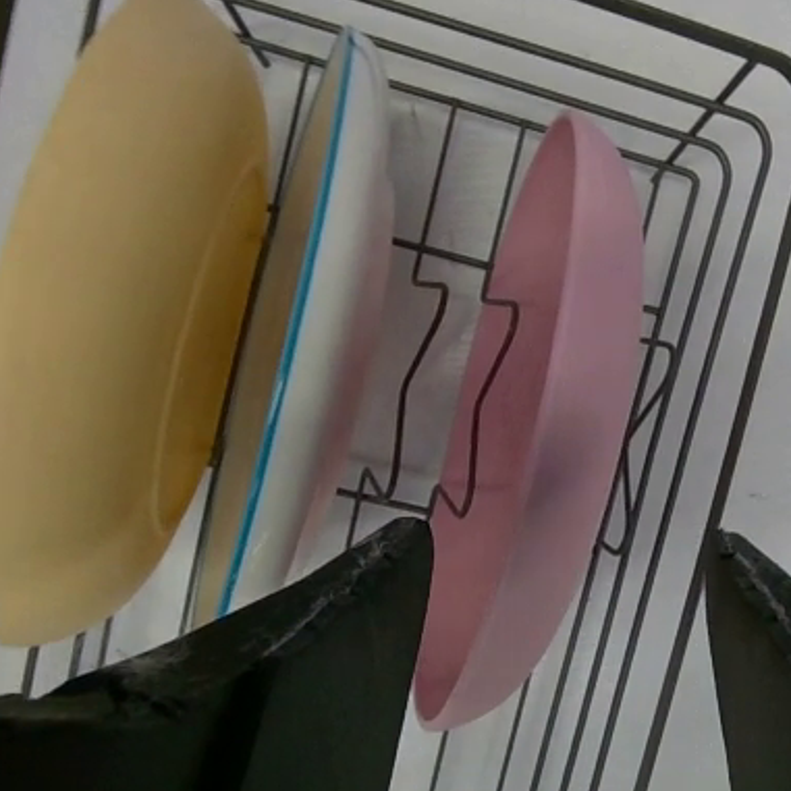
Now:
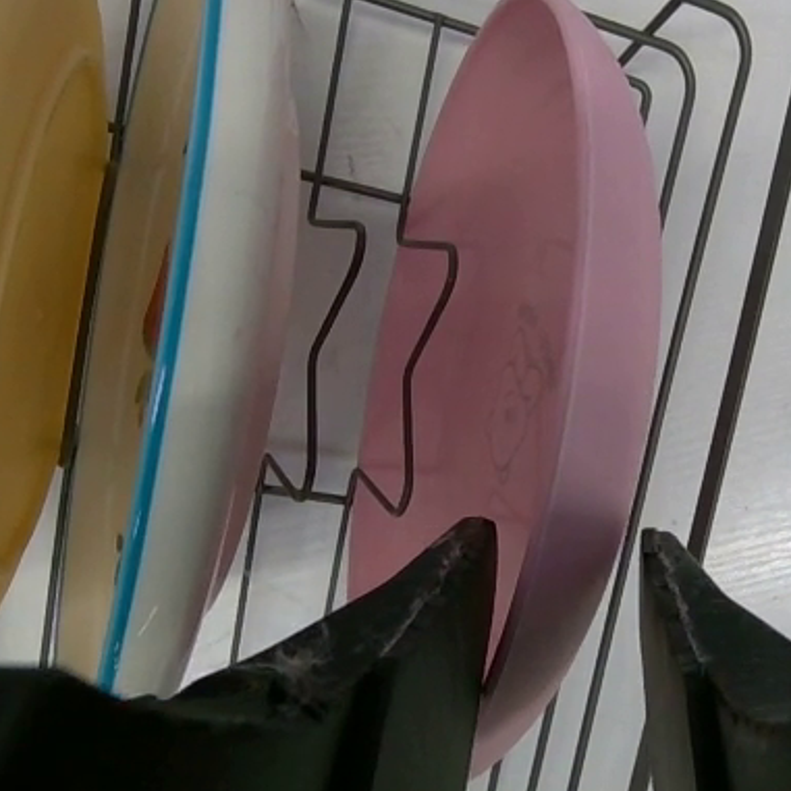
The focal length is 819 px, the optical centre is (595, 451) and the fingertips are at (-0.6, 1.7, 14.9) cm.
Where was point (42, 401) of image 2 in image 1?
[203, 411]
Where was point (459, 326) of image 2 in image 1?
[525, 372]
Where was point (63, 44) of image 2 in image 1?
[241, 155]
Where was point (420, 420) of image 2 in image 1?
[484, 445]
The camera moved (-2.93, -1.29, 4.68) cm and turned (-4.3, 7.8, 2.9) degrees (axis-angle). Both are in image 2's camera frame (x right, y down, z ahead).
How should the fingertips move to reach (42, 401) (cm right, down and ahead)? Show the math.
In image 1: (203, 411)
Lens distortion: small
With the camera's turn undone = (203, 411) rotated by (4.3, -7.8, -2.9) degrees = (49, 368)
Disparity in y = 368 - 401 = -33 px
Pixels from centre = 368 - 451 = -83 px
Depth = (focal length * move down - pixels from centre * move ahead) / disparity = (819 * (-1.29) - (-83) * 4.68) / (-33) = (-1056.51 - (-388.44)) / (-33) = -668.07 / (-33) = 20.2 cm
Right of the camera ≈ -13.9 cm
Down from the camera ≈ -1.3 cm
From the fingertips = (right, down, depth) - fingertips = (-13.9, -1.3, 20.2) - (-0.6, 1.7, 14.9) = (-13.3, -3.0, 5.3) cm
If I closed now, would that point be between the fingertips? no
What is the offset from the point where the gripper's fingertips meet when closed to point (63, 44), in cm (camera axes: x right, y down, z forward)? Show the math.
In image 1: (241, 155)
Lens distortion: small
With the camera's turn undone = (241, 155) rotated by (4.3, -7.8, -2.9) degrees = (67, 81)
Disparity in y = 81 - 44 = 37 px
Pixels from centre = 81 - 451 = -370 px
Depth = (focal length * move down - pixels from centre * move ahead) / disparity = (819 * (-1.29) - (-370) * 4.68) / 37 = (-1056.51 - (-1731.6)) / 37 = 675.09 / 37 = 18.2 cm
Right of the camera ≈ -12.1 cm
Down from the camera ≈ -9.2 cm
From the fingertips = (right, down, depth) - fingertips = (-12.1, -9.2, 18.2) - (-0.6, 1.7, 14.9) = (-11.5, -10.9, 3.3) cm
If I closed now, would that point be between the fingertips? no
